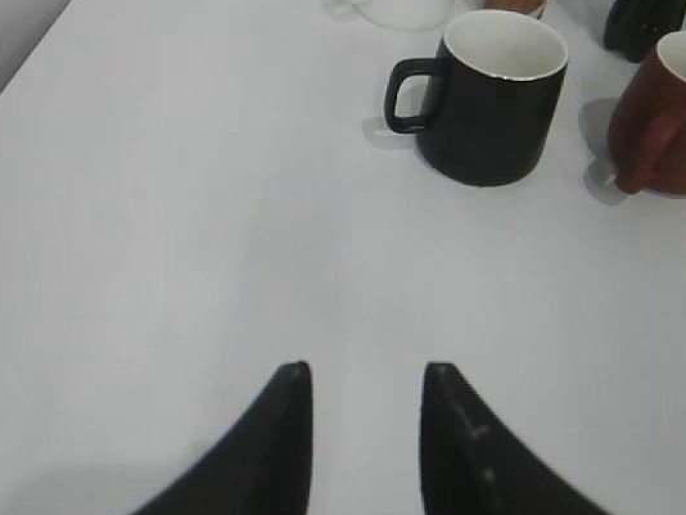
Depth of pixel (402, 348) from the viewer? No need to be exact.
~13 in.
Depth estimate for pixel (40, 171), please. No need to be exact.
~16 in.
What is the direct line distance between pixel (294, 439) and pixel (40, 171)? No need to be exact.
~15 in.
